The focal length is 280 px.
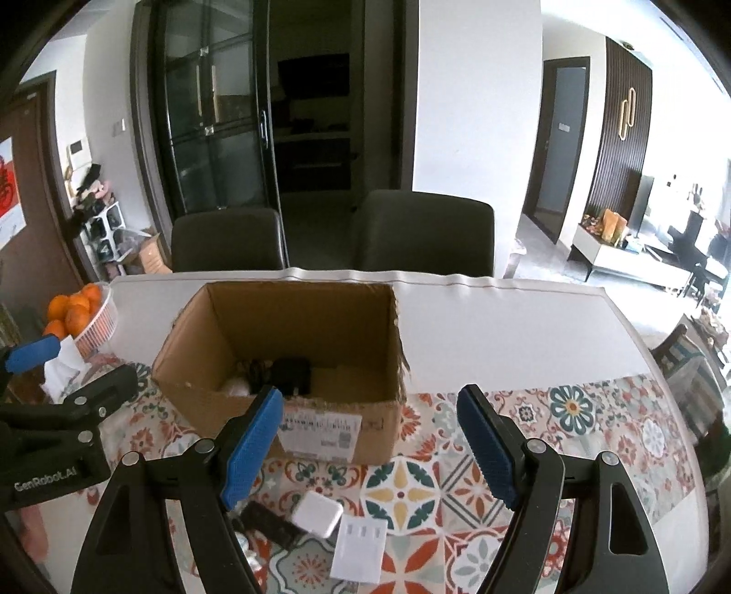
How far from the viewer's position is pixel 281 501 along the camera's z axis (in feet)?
0.851

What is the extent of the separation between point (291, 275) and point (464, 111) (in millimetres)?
1105

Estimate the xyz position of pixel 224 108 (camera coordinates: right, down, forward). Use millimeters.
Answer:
(-777, -1099, 1053)

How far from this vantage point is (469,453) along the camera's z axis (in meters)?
0.307

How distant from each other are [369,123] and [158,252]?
1.555 metres

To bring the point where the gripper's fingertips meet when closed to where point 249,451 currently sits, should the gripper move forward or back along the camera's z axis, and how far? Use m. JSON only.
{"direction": "back", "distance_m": 0.053}

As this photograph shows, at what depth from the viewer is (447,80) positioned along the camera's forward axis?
0.887 meters

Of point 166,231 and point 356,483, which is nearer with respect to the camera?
point 356,483

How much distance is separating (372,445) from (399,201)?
2.086ft

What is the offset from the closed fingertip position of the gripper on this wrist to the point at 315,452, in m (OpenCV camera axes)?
(-0.058, 0.107, 0.138)

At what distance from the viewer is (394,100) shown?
3.673ft

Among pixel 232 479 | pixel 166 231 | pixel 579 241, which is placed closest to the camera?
pixel 232 479

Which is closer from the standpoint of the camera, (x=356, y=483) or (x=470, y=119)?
(x=356, y=483)

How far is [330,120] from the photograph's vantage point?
8.257ft

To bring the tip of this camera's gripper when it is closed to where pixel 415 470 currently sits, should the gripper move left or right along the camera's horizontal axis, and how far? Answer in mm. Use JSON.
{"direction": "right", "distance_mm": 52}

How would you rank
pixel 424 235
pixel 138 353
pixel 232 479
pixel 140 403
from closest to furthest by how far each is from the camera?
pixel 232 479
pixel 140 403
pixel 138 353
pixel 424 235

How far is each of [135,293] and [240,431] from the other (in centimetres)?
76.5

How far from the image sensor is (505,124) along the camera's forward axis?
99.7 centimetres

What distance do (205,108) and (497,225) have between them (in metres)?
1.760

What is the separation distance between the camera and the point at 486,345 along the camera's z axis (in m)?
0.445

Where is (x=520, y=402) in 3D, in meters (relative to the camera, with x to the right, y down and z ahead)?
(0.222, 0.129, 0.358)

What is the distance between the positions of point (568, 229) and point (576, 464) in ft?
9.916

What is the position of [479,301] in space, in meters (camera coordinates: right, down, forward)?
(0.219, -0.027, 0.534)

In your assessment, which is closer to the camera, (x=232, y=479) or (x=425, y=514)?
(x=232, y=479)

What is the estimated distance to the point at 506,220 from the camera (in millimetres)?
1347

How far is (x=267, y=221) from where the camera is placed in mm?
615

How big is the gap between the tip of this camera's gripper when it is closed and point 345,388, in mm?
251
